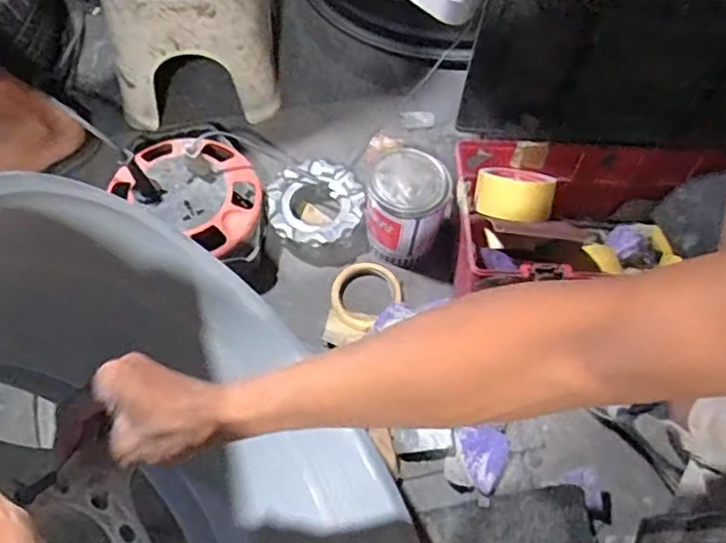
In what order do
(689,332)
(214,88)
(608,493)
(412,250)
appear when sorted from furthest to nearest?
(214,88) → (412,250) → (608,493) → (689,332)

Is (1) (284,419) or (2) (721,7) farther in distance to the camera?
(2) (721,7)

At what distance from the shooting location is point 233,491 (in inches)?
25.31

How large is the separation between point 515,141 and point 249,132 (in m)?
0.389

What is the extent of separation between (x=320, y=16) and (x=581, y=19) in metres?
0.535

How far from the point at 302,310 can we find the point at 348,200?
0.164m

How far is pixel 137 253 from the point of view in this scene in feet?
1.838

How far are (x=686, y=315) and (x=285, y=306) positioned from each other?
580 millimetres

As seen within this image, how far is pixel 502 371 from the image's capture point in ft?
1.217

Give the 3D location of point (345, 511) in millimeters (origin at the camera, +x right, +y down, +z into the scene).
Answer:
(-16, 223, 577)

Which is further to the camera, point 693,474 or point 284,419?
point 693,474

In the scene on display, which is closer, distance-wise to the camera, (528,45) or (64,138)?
(528,45)

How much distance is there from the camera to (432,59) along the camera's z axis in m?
1.005

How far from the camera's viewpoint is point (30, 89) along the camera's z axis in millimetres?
791

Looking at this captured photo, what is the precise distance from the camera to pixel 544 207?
0.716m

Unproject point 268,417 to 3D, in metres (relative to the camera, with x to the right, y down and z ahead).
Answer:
(-0.062, 0.097, 0.409)

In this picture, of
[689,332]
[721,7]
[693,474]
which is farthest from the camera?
[721,7]

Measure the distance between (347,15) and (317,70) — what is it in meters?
0.111

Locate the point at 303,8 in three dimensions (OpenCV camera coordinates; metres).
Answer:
(-0.100, -0.442, 1.030)

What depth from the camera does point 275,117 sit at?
95.4 centimetres

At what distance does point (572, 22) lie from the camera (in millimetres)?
631

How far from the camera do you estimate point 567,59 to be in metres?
0.674

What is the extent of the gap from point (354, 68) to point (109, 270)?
1.984 ft
